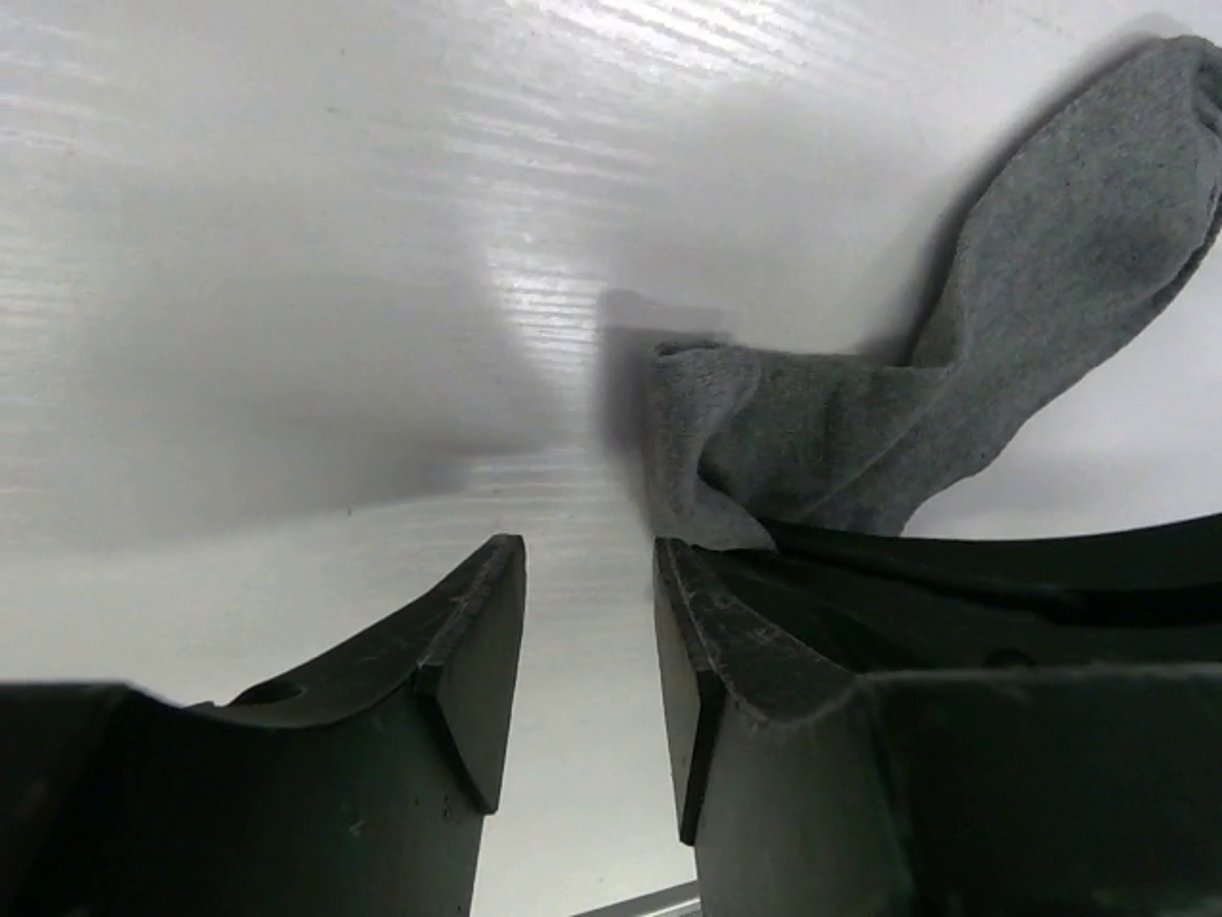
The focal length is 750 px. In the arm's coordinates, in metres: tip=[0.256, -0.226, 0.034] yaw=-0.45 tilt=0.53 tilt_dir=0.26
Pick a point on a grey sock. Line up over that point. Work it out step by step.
Grey sock: pixel (1093, 228)
Where the gripper would land: (542, 483)
Error right in the picture: about 0.144 m
Error up in the picture: about 0.045 m
Picture right, in the arm's axes = (cos(yaw), sin(yaw)) = (cos(-0.45), sin(-0.45)) = (0.900, -0.435)
Picture up, in the arm's axes = (-sin(yaw), cos(yaw)) = (0.435, 0.900)
Move = error right * picture right + error up * picture up = 0.144 * (0.900, -0.435) + 0.045 * (0.435, 0.900) = (0.149, -0.022) m
Goal = tip + move = (0.256, -0.226) + (0.149, -0.022) = (0.405, -0.248) m
Length of the move = sqrt(0.149^2 + (-0.022)^2) = 0.151 m
Already lined up (within 0.02 m)? 0.151 >= 0.02, so no
